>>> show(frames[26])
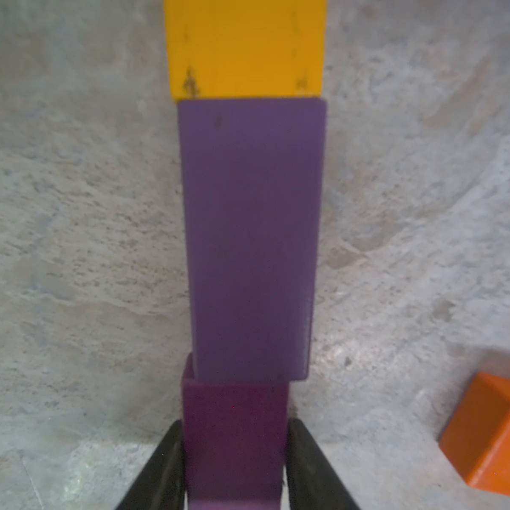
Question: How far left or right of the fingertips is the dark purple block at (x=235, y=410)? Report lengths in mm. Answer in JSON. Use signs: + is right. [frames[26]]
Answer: {"right_mm": -1}

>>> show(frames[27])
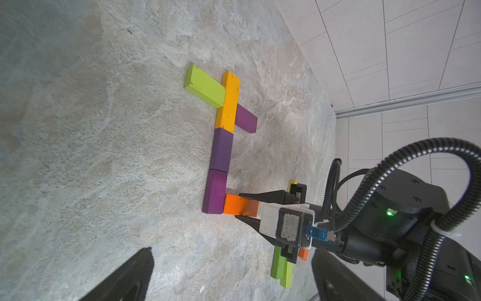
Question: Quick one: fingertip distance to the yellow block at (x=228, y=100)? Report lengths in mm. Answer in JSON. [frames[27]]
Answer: {"value_mm": 216}

